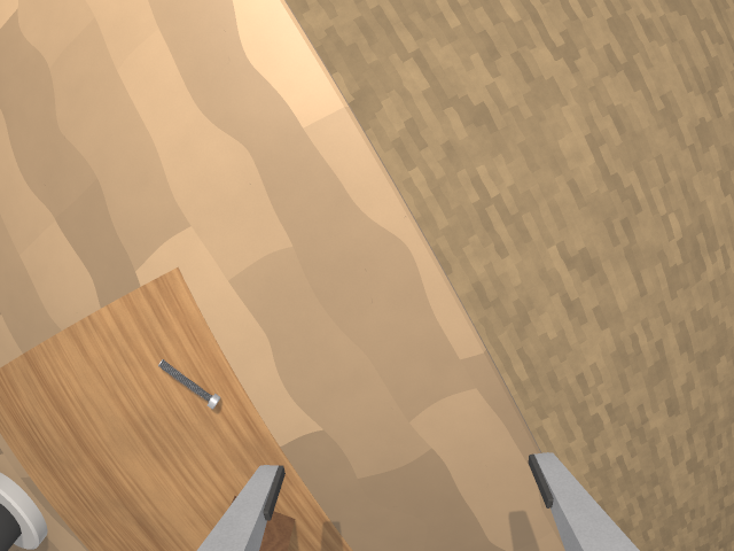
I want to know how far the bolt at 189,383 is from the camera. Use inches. 10.1 in.
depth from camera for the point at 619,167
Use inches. 41.6 in.
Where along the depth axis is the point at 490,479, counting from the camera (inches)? 10.7 in.
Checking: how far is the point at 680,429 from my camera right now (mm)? 1255 mm.
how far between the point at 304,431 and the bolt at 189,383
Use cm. 7.6 cm.
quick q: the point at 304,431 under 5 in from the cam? No.
